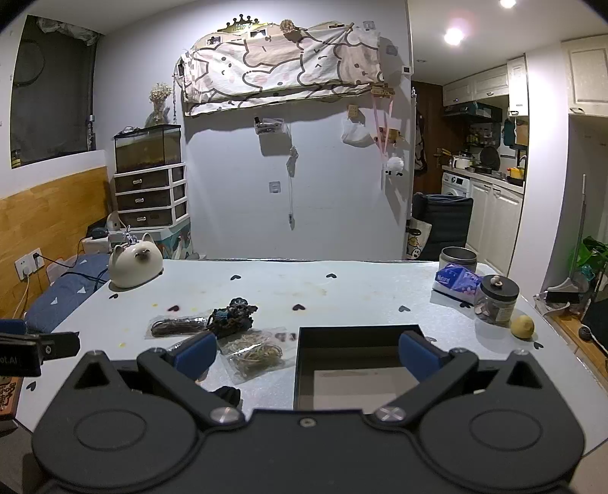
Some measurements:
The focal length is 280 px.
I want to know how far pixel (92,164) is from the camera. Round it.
Around 46 inches.
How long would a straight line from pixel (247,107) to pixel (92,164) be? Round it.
approx 38 inches
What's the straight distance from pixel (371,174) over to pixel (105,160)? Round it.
Looks like 60 inches.
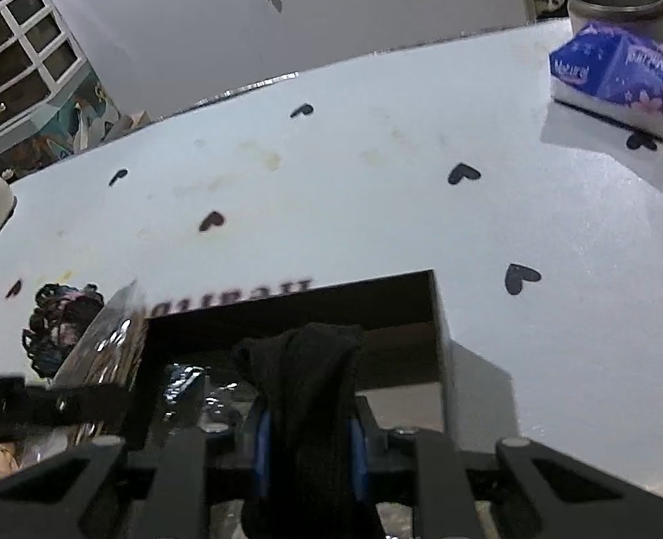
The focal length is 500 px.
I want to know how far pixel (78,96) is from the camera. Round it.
Around 46 inches.
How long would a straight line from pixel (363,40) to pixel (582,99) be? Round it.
approx 35 inches
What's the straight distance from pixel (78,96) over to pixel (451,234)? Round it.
Looks like 47 inches.
